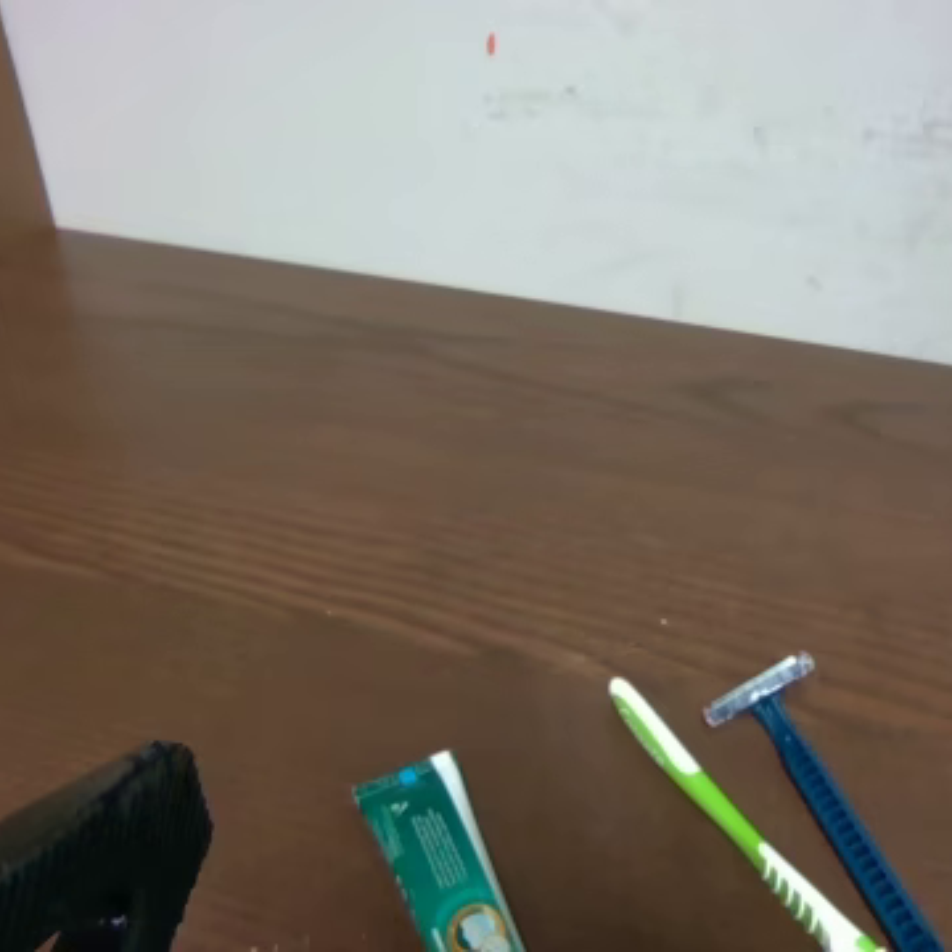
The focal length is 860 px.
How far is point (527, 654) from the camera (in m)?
0.34
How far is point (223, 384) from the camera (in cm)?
49.1
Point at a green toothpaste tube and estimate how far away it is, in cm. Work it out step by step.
Location: (416, 807)
Edge pixels: (397, 884), (486, 849)
Span in the image = sqrt((486 - 397)^2 + (884 - 849)^2) = 96 px
Real span ≈ 2.7 cm
Depth = focal length * real span / span in the image = 860 * 2.7 / 96 = 24.2 cm
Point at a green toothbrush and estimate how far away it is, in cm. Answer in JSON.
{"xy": [815, 913], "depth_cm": 24.5}
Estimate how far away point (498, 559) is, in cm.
38.2
